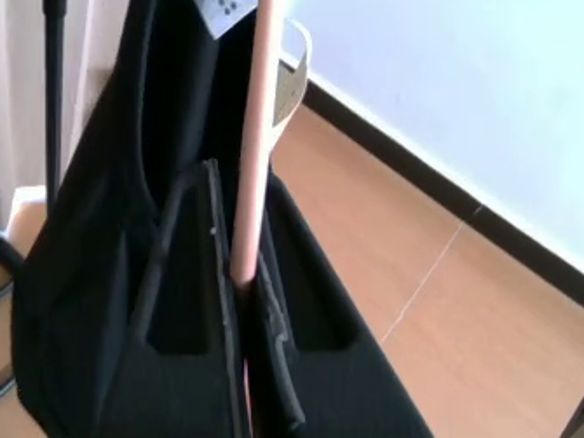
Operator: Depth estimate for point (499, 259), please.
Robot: approximately 1.675 metres
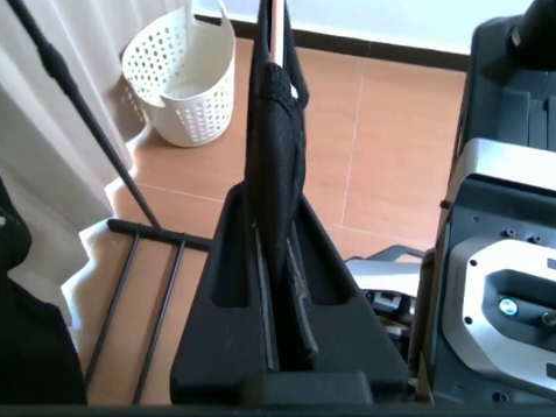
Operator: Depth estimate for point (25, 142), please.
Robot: approximately 0.803 metres
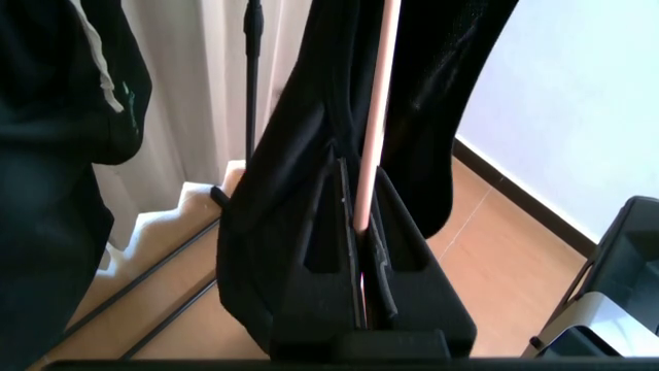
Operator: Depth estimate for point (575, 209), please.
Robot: approximately 1.387 metres
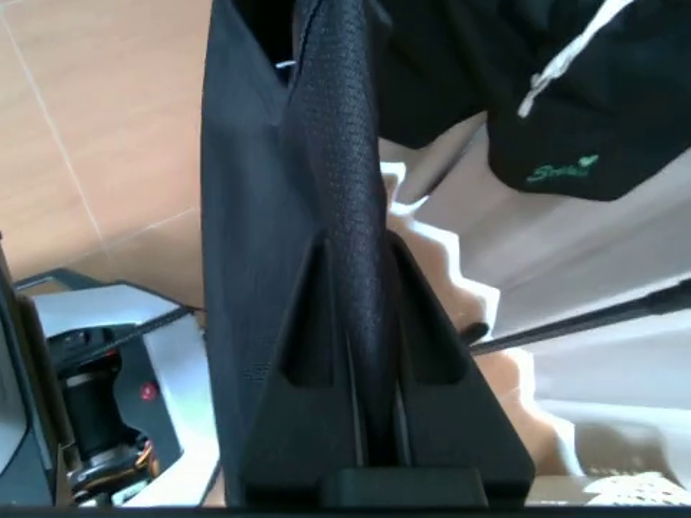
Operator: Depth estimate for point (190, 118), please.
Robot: approximately 1.184 metres
